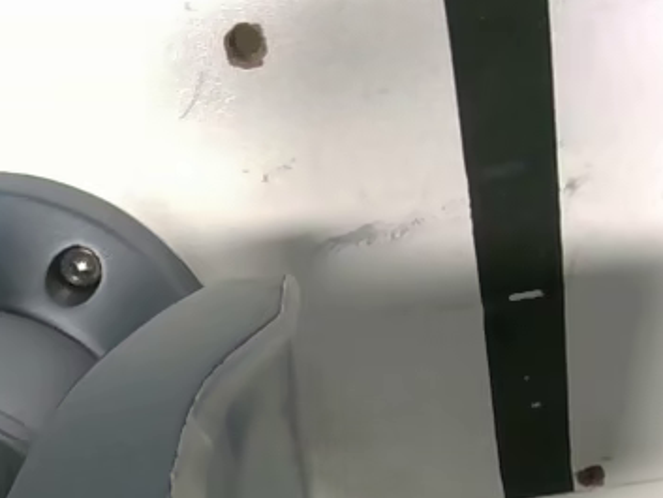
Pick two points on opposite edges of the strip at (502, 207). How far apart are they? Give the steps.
Physical size ≈ 2.0 cm
Edges: (470, 209), (560, 204)
Apparent size = √((560 - 470)² + (209 - 204)²) = 90 px
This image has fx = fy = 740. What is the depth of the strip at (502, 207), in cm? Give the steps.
Distance from the camera = focal length × physical size / apparent size = 740 × 2.0 / 90 = 16.4 cm
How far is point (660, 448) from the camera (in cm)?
20.4
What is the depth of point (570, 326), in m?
0.184
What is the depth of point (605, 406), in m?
0.197
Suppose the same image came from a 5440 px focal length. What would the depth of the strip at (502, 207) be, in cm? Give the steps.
Distance from the camera = focal length × physical size / apparent size = 5440 × 2.0 / 90 = 120.9 cm
